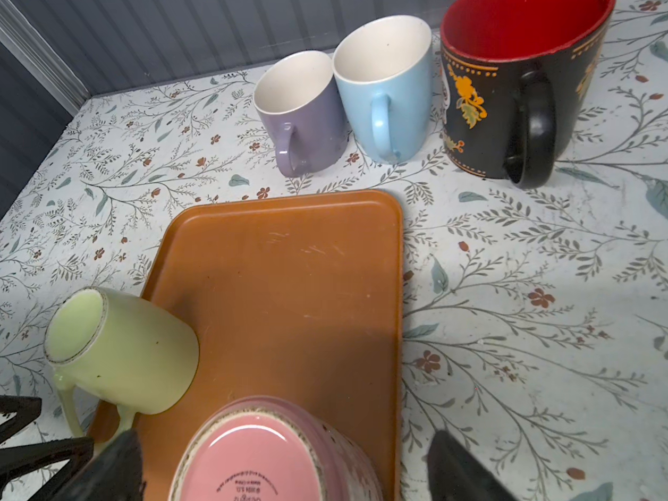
Question: Sliding a ruler held flat across the picture from its top edge downward, which of the purple mug located at (309, 105) or the black mug located at (524, 26) does the ruler reach first?
(A) the purple mug
(B) the black mug
Answer: (B) the black mug

Question: Is the gripper's left side, from the camera's view, the side facing the green mug located at (120, 349)?
(A) no
(B) yes
Answer: (B) yes

Question: Which way in the image should the black mug located at (524, 26) be dragged so it ends up nearer the purple mug located at (309, 105), right or left?
(A) left
(B) right
Answer: (A) left

Question: Gust hitting the black mug located at (524, 26) on its outward-facing side: would it move right or left in the photo?
(A) right
(B) left
Answer: (B) left

